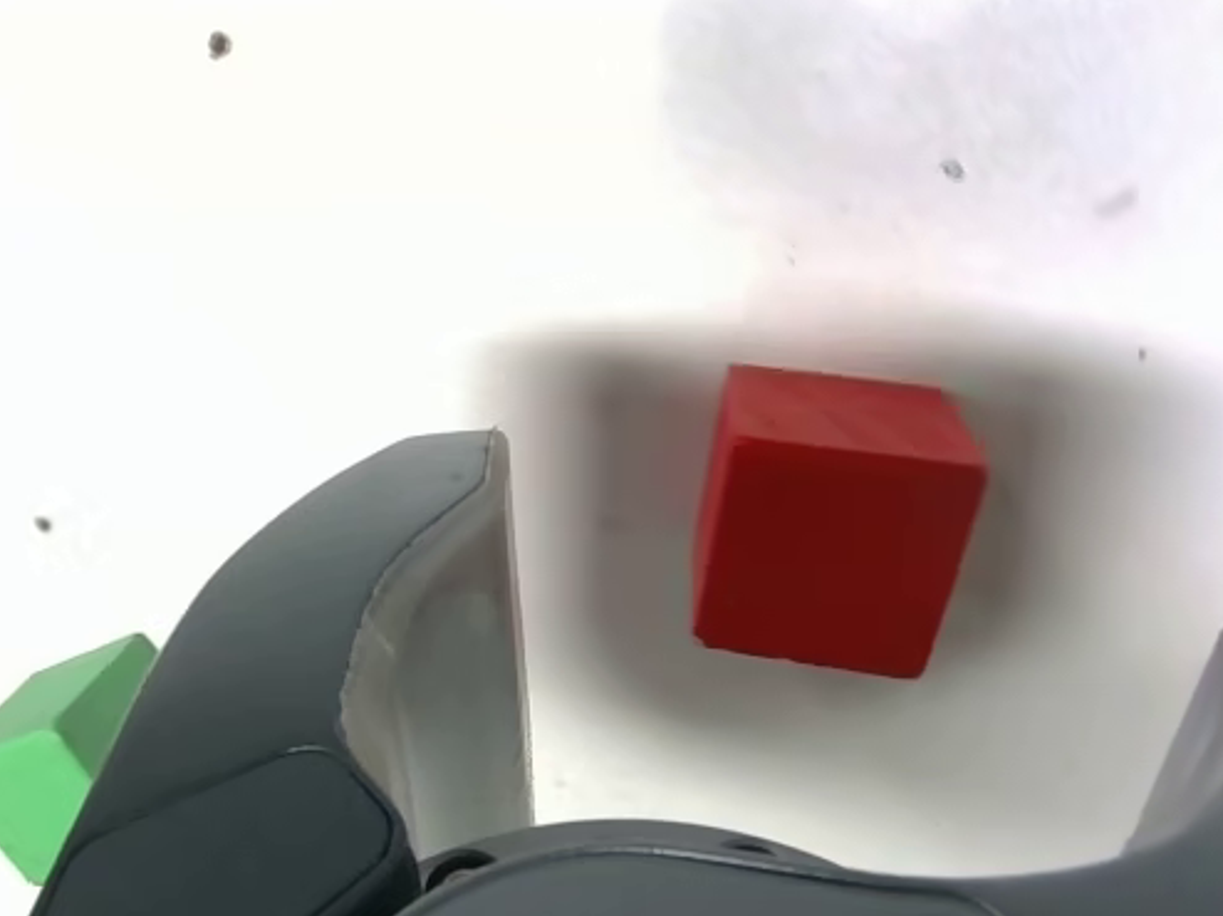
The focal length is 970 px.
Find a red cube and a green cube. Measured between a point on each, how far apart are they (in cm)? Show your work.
Red cube: pixel (842, 493), depth ~ 15.4 cm
Green cube: pixel (23, 771), depth ~ 22.0 cm
Gap across the image ~ 17.4 cm
Depth gap = 22.0 - 15.4 = 6.6 cm
Total distance = sqrt(gap across the image**2 + depth gap**2) = sqrt(17.4**2 + 6.6**2) = 18.6 cm
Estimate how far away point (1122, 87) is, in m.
0.154
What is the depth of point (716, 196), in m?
0.174
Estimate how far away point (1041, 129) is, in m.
0.159
